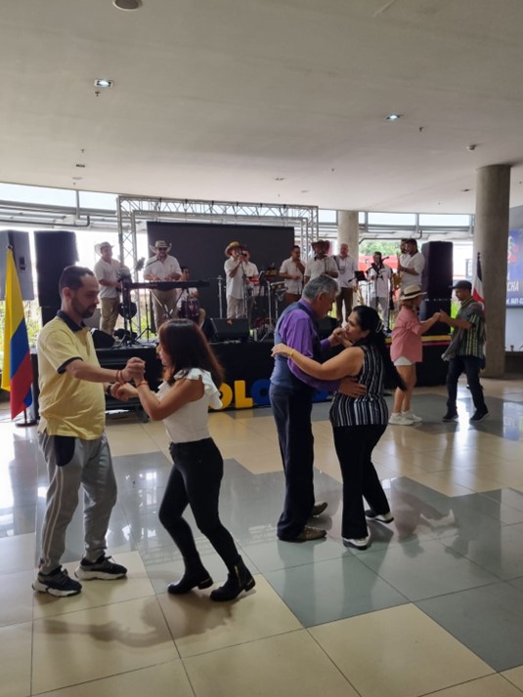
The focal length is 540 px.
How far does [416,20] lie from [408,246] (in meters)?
5.03

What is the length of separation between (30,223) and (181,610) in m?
10.7

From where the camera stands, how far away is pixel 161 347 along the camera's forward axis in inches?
91.3

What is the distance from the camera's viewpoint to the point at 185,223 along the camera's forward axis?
11916 millimetres

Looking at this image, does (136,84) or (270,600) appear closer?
(270,600)

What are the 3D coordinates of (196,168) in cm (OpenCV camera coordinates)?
(-111, -312, 942)

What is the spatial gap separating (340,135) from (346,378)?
583cm

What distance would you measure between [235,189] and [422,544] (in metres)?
9.45

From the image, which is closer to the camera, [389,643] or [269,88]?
[389,643]

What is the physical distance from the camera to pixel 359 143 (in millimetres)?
8101

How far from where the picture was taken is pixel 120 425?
6310 mm

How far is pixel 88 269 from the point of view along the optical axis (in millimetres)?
2559

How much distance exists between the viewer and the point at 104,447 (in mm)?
2755

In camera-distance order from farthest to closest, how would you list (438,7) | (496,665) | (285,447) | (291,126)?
1. (291,126)
2. (438,7)
3. (285,447)
4. (496,665)

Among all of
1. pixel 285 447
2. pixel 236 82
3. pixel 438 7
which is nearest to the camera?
pixel 285 447

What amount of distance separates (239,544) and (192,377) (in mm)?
1358

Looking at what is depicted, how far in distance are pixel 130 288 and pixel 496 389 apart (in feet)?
18.9

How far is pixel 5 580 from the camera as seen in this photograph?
9.03ft

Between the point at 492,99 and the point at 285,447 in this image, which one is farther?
the point at 492,99

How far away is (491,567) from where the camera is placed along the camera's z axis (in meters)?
2.74

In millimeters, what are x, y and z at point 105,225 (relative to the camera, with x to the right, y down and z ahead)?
(-3543, -2776, 12353)

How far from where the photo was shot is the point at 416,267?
9447 mm

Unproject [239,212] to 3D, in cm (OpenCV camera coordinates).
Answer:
(-51, -324, 1291)
